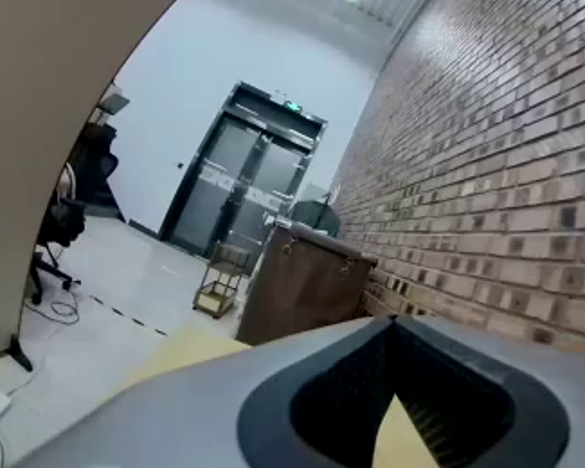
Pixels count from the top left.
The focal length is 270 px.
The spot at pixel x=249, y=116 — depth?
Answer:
15.6 ft.
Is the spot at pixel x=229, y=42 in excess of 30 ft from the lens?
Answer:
No.
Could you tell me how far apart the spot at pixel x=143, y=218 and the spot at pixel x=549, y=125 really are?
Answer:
17.1 ft.
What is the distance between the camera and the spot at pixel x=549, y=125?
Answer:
1.4 ft.
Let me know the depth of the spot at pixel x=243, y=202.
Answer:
15.7 ft.
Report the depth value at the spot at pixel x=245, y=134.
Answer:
15.7 ft.
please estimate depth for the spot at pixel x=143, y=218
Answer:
15.2 ft.
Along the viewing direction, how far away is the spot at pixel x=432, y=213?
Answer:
2.9 ft.
